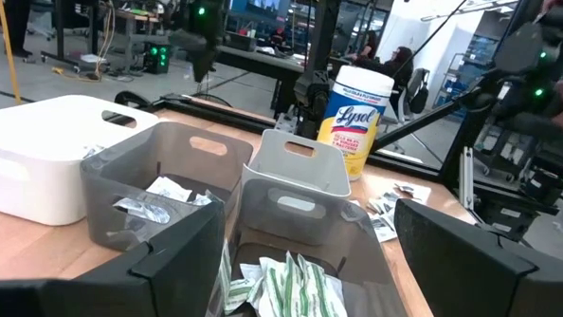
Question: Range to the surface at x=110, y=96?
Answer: About 299.0 centimeters.

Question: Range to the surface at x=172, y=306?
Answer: About 6.7 centimeters.

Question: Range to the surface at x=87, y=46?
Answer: About 386.3 centimeters.

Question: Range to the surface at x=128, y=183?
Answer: About 39.1 centimeters.

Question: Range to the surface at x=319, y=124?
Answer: About 71.1 centimeters.

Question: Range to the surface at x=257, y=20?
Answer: About 137.4 centimeters.

